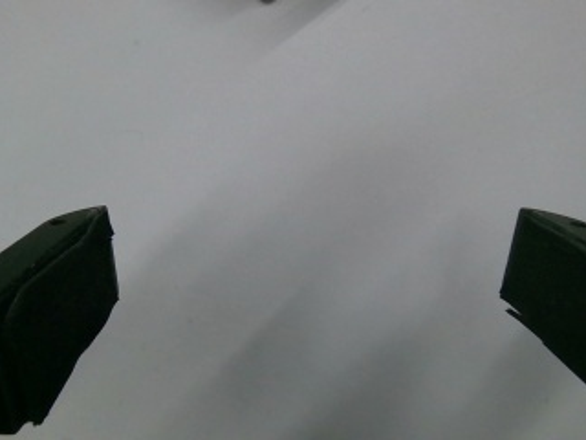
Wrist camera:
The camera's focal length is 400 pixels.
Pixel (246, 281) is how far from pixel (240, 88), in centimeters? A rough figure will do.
Roughly 9 centimeters
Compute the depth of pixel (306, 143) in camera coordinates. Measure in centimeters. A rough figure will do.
Roughly 16 centimeters
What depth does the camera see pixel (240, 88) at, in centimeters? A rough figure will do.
Roughly 17 centimeters
